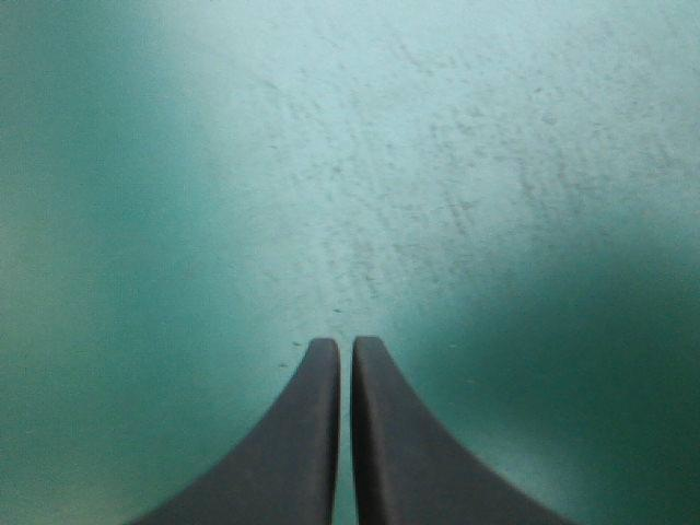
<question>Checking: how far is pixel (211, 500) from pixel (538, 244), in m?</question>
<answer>about 0.310 metres</answer>
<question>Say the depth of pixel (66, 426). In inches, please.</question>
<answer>about 11.3 inches</answer>
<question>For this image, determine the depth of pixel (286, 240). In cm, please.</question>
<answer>about 33.9 centimetres</answer>
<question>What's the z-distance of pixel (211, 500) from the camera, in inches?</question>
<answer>about 2.4 inches</answer>
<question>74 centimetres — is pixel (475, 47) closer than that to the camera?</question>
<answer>yes</answer>
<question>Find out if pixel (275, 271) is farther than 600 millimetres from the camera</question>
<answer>no</answer>
